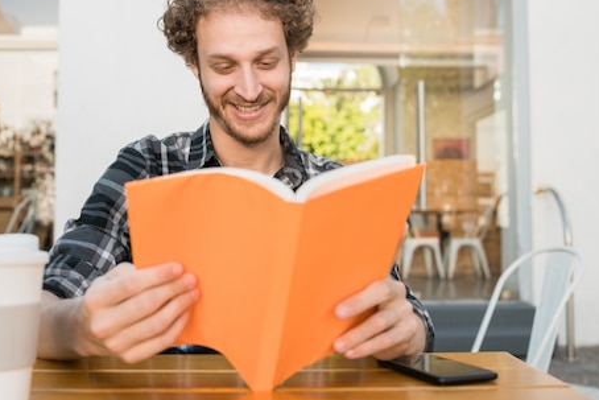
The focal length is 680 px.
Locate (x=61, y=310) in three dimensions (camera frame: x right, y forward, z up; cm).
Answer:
(-33, 96, -15)

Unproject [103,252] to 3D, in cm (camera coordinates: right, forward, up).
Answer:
(-38, 131, -10)

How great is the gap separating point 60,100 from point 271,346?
10.4ft

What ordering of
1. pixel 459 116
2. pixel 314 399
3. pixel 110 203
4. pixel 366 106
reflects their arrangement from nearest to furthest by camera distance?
pixel 314 399 → pixel 110 203 → pixel 459 116 → pixel 366 106

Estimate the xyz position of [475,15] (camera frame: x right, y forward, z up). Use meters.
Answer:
(1.53, 5.82, 1.60)

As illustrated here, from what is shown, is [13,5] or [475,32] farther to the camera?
[13,5]

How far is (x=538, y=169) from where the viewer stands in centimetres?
391

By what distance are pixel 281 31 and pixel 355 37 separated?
630cm

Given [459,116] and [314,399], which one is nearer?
[314,399]

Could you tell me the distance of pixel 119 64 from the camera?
11.9 ft

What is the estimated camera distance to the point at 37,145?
709 centimetres

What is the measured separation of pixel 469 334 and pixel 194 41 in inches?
110

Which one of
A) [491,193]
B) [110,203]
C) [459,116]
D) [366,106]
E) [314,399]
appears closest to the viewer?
[314,399]

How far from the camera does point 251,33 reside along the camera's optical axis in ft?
4.52

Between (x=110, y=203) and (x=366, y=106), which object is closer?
(x=110, y=203)

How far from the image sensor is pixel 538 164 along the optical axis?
3.90 m

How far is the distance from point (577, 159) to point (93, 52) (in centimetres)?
278

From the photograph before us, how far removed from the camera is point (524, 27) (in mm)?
4018

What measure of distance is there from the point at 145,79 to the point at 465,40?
368 centimetres

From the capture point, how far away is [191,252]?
2.44ft

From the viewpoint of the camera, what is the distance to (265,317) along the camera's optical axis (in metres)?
0.75

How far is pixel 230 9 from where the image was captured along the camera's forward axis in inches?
55.2

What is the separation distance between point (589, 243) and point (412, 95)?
11.7 ft
